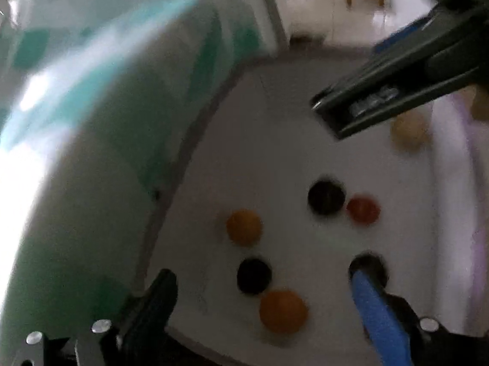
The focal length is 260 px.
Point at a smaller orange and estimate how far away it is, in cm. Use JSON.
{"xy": [243, 226], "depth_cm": 28.1}
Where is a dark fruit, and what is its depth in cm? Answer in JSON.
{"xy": [254, 275], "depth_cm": 25.7}
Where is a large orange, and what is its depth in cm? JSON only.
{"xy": [282, 312], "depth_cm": 22.4}
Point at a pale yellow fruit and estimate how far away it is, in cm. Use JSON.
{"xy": [408, 132], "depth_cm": 29.3}
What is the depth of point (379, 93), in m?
0.092
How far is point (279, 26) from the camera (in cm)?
116.1
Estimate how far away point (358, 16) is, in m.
1.388
